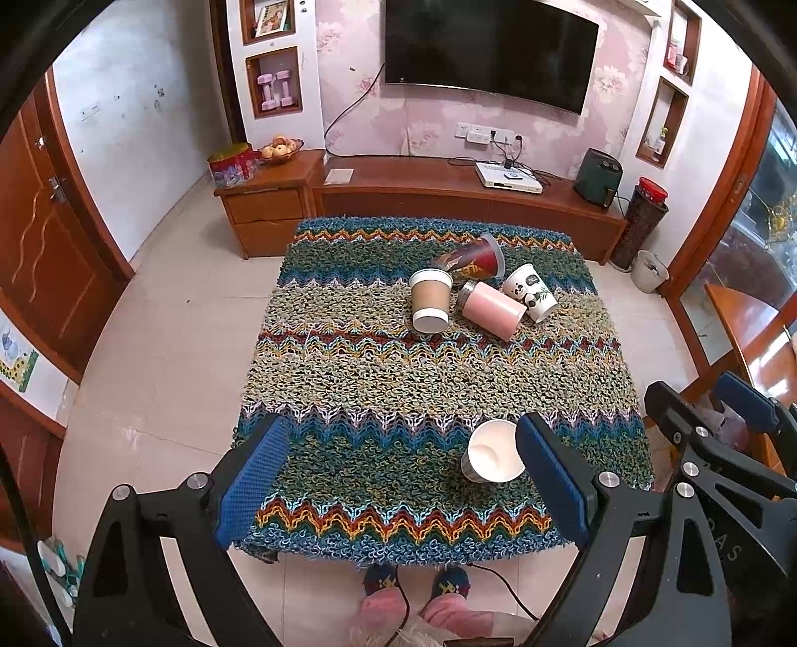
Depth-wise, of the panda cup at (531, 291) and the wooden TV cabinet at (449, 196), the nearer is the panda cup.
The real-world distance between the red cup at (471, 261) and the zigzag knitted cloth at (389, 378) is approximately 9 in.
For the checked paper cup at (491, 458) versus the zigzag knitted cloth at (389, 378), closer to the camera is the checked paper cup.
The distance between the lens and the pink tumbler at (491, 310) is 18 in.
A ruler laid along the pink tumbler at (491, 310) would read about 4 in.
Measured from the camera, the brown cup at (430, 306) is 18 in away.
